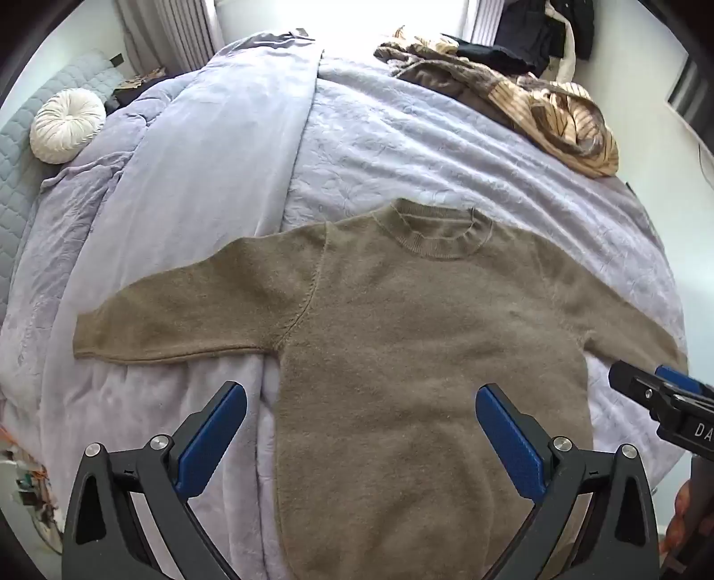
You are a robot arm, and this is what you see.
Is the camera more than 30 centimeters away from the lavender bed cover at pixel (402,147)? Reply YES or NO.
YES
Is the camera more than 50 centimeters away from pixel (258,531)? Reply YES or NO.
NO
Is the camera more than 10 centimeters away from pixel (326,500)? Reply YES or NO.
YES
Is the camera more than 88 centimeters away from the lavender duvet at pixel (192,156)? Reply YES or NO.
NO
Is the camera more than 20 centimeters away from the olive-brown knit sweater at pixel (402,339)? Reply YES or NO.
YES
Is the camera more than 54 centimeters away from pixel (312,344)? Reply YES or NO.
NO
